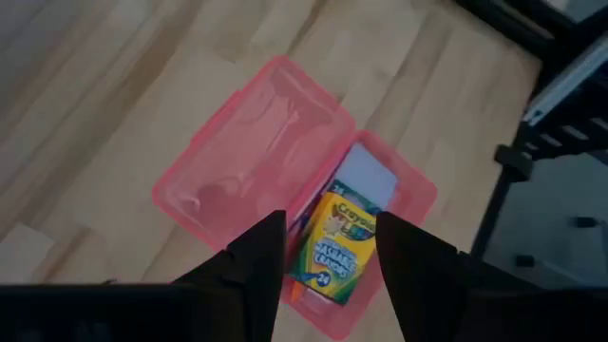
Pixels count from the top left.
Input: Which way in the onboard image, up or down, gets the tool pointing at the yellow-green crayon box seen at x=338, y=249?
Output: Down
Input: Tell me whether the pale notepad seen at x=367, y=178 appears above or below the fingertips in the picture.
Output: Above
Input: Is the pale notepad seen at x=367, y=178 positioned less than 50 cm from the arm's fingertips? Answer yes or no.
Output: Yes
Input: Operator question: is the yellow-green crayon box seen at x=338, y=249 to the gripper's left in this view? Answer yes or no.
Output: No
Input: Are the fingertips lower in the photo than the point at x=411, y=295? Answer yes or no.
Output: No
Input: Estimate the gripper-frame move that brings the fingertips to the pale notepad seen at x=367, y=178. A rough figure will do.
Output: 6 cm to the right, then 8 cm down, then 25 cm forward
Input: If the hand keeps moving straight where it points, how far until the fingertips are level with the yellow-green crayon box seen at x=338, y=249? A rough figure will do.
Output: Approx. 18 cm
